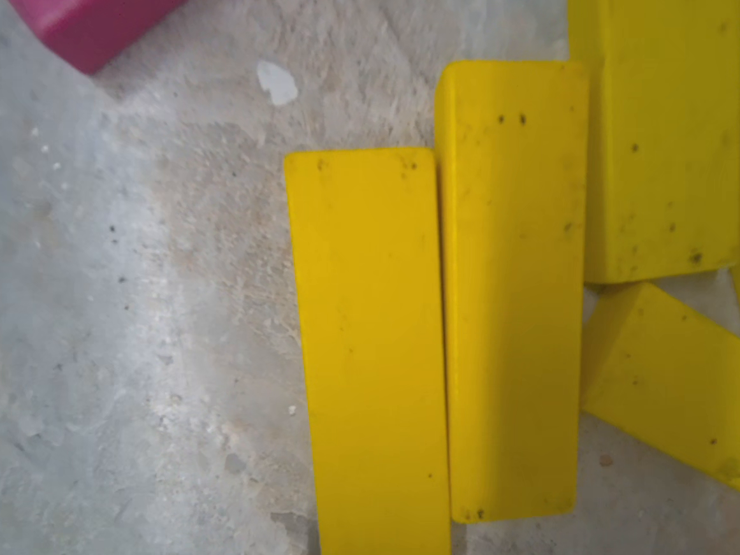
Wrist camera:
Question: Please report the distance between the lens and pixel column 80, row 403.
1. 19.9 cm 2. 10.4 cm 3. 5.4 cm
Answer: 2. 10.4 cm

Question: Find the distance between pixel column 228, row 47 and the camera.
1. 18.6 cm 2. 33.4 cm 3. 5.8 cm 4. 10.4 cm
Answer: 4. 10.4 cm

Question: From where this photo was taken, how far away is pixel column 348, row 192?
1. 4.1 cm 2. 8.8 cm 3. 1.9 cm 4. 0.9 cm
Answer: 2. 8.8 cm

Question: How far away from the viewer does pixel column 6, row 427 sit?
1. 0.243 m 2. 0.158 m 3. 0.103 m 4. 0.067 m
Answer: 3. 0.103 m

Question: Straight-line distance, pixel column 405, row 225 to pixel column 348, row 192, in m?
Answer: 0.013 m.

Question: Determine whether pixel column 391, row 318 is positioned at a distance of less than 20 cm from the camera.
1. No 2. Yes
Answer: 2. Yes

